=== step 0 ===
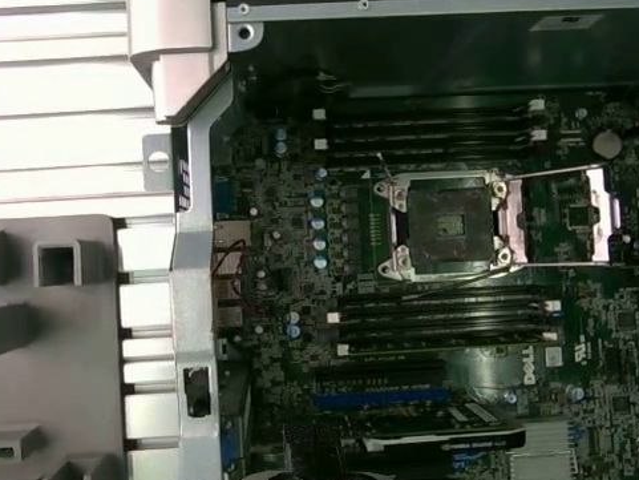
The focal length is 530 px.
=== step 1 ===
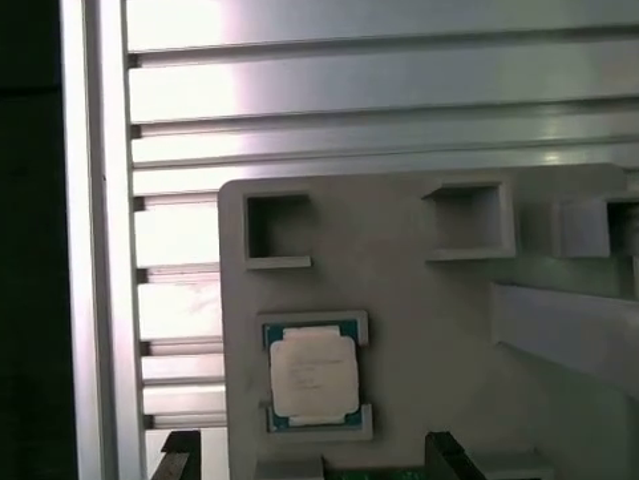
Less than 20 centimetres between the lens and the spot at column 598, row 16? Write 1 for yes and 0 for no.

0

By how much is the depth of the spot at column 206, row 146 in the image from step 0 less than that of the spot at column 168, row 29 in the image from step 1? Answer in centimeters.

6.3 centimetres.

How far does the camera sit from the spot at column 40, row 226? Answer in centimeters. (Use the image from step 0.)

About 36.0 centimetres.

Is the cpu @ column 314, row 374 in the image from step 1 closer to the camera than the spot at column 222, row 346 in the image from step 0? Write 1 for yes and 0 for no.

1

